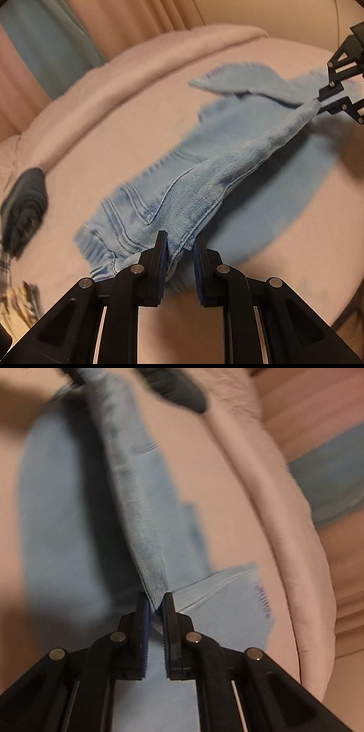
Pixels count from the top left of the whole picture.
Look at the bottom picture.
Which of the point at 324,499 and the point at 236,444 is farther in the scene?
the point at 324,499

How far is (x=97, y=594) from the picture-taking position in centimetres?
15.1

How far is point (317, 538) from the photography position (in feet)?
3.012

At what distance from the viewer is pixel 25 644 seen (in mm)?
109

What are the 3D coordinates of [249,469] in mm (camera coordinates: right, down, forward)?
(200, -230, 515)

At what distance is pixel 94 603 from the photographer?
147 mm

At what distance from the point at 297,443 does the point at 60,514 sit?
1.411 meters

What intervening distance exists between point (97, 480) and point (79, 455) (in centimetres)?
4.3

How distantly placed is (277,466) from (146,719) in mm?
1109

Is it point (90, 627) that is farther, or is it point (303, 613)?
point (303, 613)

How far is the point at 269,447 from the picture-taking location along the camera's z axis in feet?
3.097

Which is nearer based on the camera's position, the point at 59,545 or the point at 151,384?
the point at 59,545

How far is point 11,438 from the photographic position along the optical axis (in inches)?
5.72

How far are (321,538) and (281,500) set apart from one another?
680 mm

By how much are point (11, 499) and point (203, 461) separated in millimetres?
408

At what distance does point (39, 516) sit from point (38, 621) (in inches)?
3.77

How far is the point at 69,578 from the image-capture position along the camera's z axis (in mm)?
144

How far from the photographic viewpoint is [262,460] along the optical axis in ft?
2.256

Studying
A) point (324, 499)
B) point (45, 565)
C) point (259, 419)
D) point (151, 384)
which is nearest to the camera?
point (45, 565)

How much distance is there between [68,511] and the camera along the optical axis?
162 mm

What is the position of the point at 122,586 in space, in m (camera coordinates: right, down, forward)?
(-0.051, 0.032, 0.165)

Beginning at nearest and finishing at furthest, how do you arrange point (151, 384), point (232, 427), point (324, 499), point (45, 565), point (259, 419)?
1. point (45, 565)
2. point (151, 384)
3. point (232, 427)
4. point (324, 499)
5. point (259, 419)

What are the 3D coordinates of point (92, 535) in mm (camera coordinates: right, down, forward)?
(-81, -13, 167)
